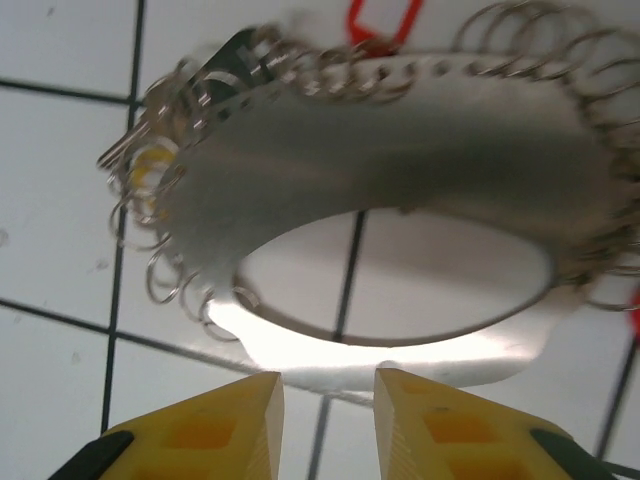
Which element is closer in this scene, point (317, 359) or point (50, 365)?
point (317, 359)

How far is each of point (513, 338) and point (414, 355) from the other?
0.035m

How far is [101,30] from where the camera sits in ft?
0.517

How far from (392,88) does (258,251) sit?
0.256 feet

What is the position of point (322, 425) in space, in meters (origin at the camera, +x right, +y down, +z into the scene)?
(0.001, 0.074, 0.160)

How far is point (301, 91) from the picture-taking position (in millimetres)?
144

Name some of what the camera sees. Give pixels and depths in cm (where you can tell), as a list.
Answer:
- keyring (400,171)
- yellow tag (149,165): 15.8 cm
- red tag (380,18): 13.6 cm

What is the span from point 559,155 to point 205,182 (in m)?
0.125

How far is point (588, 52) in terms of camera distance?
12.5 cm

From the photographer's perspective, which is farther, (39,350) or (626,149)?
(39,350)

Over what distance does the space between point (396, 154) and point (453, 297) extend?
5.5 cm

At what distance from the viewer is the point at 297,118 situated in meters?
0.144

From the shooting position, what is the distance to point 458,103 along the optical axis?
134mm

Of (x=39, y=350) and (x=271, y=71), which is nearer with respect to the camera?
(x=271, y=71)

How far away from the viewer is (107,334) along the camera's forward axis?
176 millimetres

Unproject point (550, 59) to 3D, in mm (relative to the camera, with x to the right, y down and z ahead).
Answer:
(75, -60, 127)

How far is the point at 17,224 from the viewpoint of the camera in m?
0.178

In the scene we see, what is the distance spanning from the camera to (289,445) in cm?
16.4
